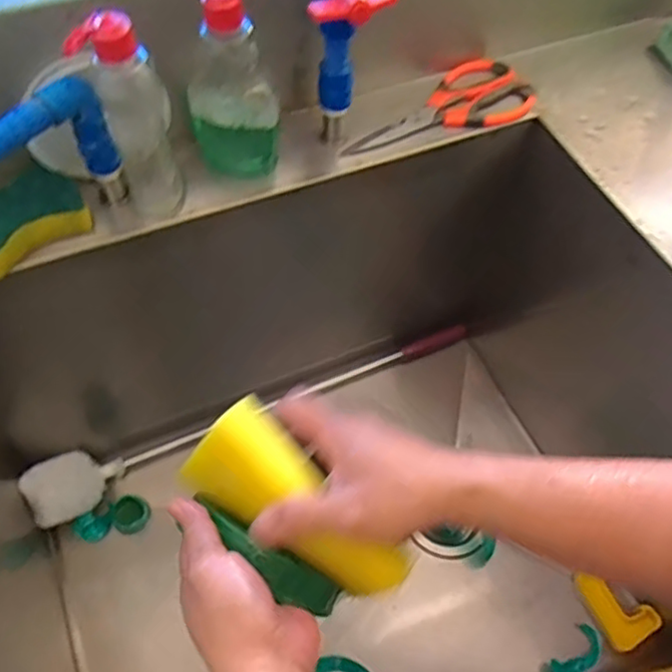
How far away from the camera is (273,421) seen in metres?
0.41

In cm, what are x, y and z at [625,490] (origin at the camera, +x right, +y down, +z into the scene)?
(15.5, 8.3, 34.6)

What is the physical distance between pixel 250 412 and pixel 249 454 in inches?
1.01

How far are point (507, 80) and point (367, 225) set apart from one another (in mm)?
317

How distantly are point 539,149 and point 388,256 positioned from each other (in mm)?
319

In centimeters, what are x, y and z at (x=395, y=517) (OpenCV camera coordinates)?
(3.3, 10.1, 35.9)

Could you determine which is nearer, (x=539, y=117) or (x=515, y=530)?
(x=515, y=530)

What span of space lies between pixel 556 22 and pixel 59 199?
0.57 m

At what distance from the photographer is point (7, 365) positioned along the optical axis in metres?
0.86

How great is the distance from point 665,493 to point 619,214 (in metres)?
0.30

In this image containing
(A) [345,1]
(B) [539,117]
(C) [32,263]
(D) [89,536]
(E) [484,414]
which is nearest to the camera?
(A) [345,1]

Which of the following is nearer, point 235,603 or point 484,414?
point 235,603

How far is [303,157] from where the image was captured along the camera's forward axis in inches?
25.33

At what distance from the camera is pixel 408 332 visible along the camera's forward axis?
1003 millimetres

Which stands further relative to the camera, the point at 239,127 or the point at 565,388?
the point at 565,388

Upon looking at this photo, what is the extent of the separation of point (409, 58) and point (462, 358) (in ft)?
1.40

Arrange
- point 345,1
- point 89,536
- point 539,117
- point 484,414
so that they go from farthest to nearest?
point 484,414, point 89,536, point 539,117, point 345,1

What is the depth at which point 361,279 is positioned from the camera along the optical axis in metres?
0.97

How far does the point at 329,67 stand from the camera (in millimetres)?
515

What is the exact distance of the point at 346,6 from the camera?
44.6cm

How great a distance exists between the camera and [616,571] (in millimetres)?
354

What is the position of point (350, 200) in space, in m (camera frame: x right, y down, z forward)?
(0.020, -0.186, 0.875)

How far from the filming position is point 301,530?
0.38 meters
